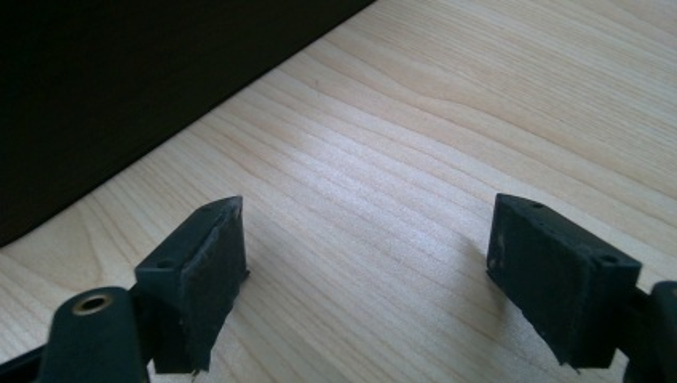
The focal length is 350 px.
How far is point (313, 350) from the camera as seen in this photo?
0.094m

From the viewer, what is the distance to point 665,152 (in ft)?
0.414

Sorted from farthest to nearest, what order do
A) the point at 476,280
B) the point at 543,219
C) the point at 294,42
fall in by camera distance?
the point at 294,42 > the point at 476,280 > the point at 543,219

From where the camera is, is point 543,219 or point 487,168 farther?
point 487,168

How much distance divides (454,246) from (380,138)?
0.047m

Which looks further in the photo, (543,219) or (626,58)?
(626,58)

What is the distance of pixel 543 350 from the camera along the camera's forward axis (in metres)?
0.094

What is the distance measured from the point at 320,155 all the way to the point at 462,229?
0.178 ft

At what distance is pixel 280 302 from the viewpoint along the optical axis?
100 millimetres

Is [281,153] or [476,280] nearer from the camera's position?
[476,280]

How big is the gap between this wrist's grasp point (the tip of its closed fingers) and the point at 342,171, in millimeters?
18

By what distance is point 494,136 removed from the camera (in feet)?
0.425

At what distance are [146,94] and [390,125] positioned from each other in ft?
0.275

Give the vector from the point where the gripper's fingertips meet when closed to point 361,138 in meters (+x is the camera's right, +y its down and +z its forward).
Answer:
(0.000, -0.026, 0.016)

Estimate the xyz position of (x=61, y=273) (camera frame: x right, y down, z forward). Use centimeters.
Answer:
(-8.3, 2.5, 10.3)

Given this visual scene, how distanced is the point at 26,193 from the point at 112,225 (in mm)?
23

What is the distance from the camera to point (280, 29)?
0.442ft

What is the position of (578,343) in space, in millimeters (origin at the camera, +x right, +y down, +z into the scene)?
(44, 28, 63)

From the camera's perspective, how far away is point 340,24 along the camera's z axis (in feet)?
0.529

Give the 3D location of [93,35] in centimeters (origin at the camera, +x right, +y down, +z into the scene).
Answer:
(-6.2, -4.0, 8.8)

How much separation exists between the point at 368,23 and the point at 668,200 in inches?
5.32

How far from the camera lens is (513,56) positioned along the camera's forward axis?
0.151 metres

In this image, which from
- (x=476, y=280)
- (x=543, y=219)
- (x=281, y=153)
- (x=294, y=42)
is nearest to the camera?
(x=543, y=219)

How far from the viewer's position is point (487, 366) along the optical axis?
9.2 centimetres

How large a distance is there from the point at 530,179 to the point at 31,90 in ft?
0.487

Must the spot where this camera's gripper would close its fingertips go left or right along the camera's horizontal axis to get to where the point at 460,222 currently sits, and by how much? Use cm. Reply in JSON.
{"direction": "right", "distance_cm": 3.1}

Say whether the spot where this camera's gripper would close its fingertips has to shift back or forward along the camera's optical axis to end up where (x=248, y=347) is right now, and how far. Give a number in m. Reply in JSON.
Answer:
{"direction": "back", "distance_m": 0.018}
